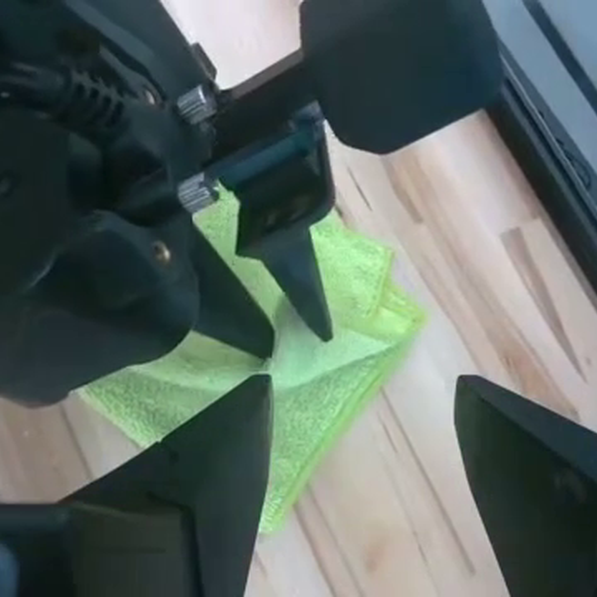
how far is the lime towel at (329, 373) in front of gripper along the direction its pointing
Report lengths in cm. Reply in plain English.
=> Still 15.1 cm.
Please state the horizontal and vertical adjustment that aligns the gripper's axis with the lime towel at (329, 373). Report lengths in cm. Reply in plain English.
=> Move 0.3 cm to the left and 7.7 cm down.
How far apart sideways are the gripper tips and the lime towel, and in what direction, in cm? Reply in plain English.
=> I'd say 0.3 cm to the left.
